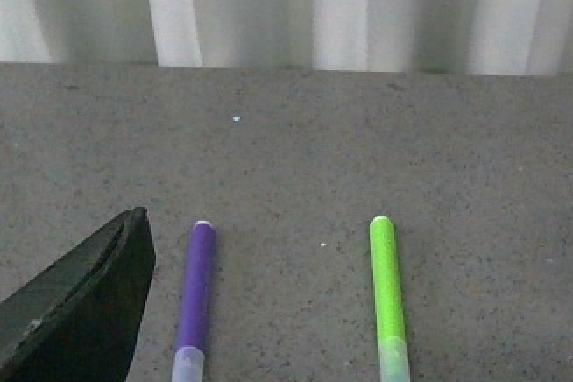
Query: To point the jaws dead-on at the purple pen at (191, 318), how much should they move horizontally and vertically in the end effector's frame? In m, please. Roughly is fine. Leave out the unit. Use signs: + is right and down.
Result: (-0.11, 0.24)
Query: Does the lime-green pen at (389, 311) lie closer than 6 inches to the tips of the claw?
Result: no
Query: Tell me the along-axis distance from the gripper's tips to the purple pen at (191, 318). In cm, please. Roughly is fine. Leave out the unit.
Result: 20
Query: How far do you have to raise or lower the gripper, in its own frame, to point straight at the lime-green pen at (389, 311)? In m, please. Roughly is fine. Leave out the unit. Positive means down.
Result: 0.24
